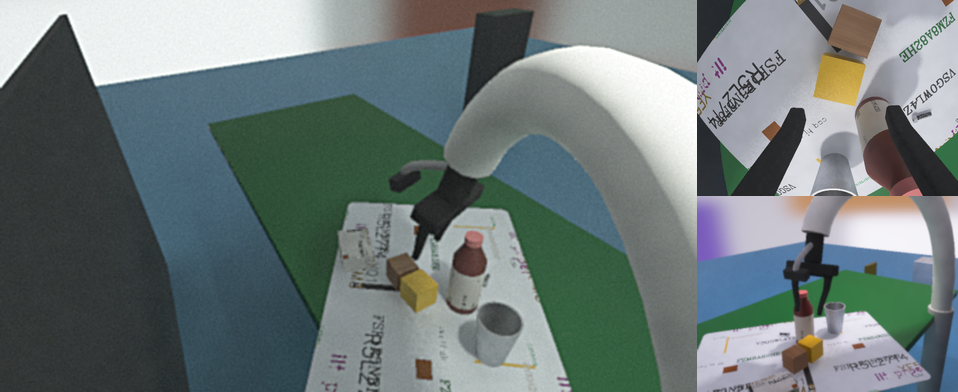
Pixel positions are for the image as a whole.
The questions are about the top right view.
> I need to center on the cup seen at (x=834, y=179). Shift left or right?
left
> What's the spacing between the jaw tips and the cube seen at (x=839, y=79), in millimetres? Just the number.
82
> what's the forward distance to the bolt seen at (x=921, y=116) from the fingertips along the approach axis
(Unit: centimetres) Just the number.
10
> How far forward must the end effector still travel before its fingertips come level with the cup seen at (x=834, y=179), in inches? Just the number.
1
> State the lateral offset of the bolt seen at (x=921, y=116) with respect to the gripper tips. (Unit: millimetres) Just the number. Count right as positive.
120
